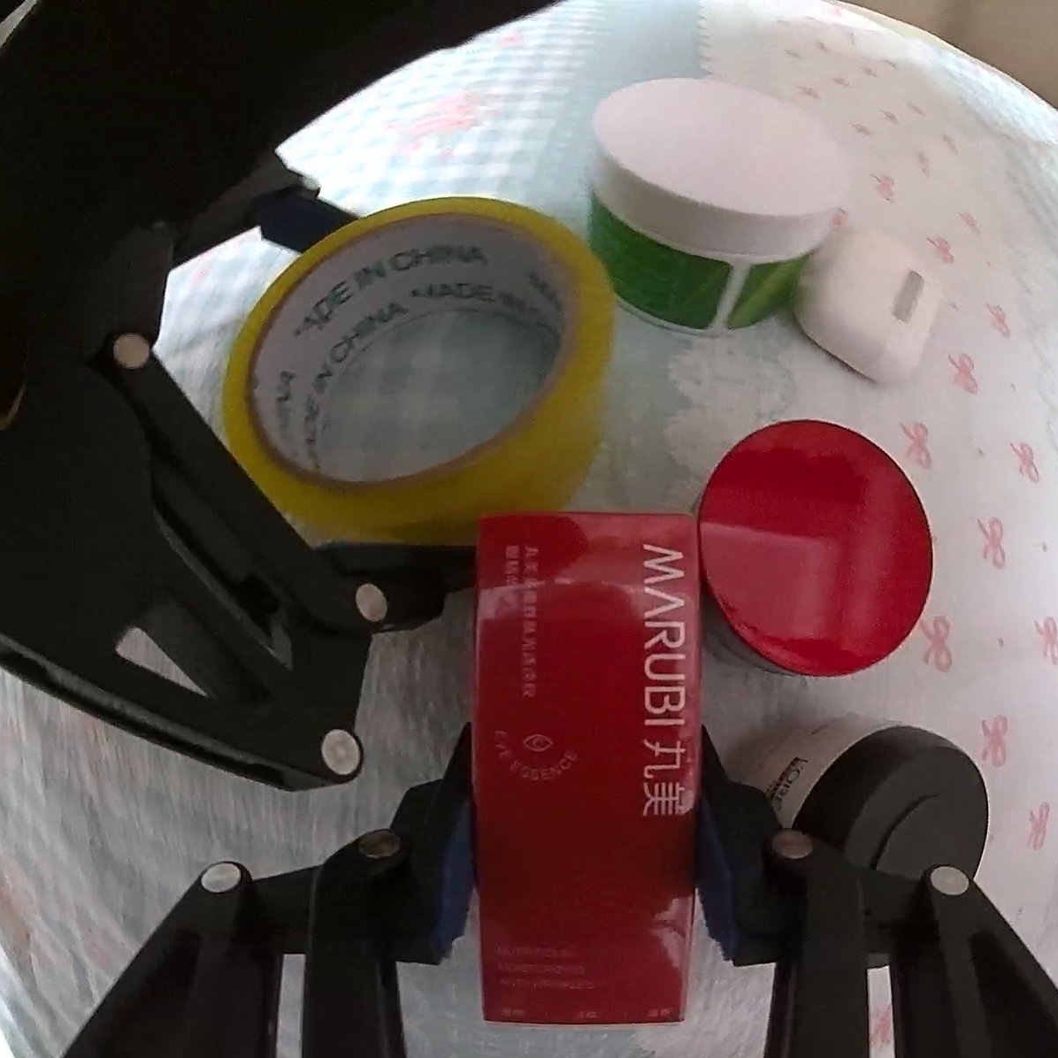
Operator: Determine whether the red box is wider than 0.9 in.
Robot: Yes.
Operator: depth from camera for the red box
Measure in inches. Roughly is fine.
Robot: 3 in.
